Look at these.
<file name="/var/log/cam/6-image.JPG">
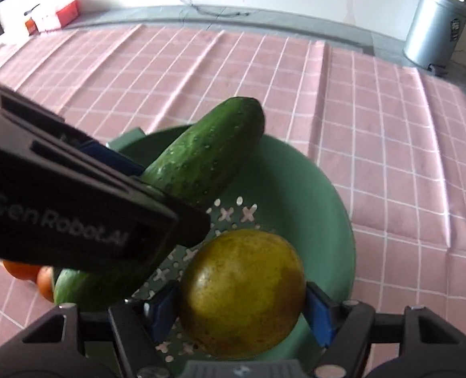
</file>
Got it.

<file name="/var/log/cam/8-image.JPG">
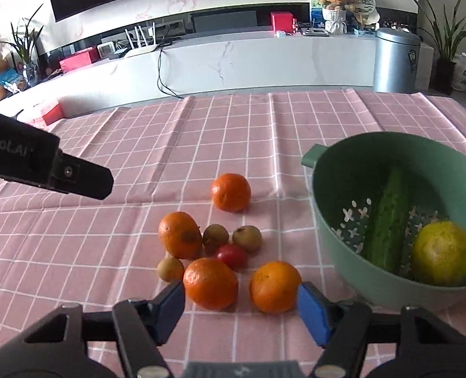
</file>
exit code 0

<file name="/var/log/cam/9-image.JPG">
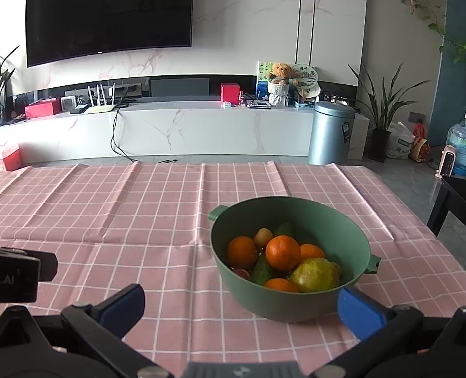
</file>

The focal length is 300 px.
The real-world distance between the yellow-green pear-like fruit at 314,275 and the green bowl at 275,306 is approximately 6.2 cm.
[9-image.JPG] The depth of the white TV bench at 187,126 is 183.4 cm.
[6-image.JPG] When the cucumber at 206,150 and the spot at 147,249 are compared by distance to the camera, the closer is the spot at 147,249.
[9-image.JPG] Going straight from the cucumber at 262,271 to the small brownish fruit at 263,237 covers 4.7 cm.
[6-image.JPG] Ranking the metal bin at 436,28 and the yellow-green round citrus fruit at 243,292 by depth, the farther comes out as the metal bin.
